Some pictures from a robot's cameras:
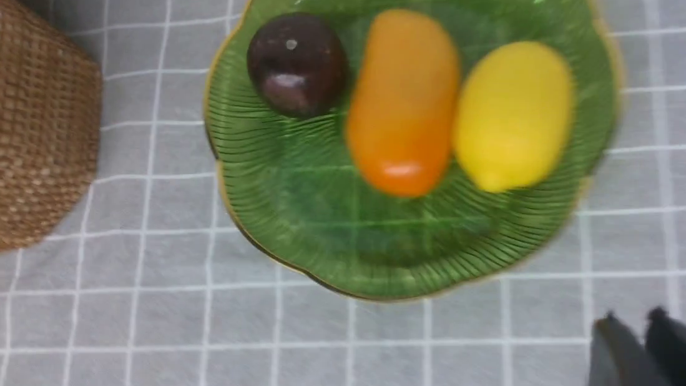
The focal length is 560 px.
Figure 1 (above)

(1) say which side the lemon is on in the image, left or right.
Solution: right
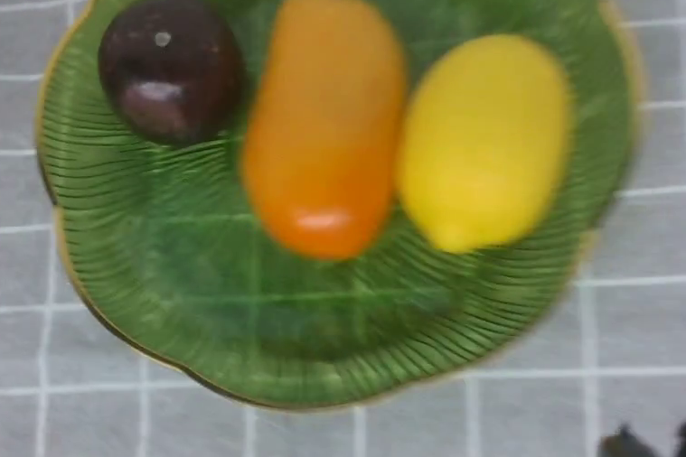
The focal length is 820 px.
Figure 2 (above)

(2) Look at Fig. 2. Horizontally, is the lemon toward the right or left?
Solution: right
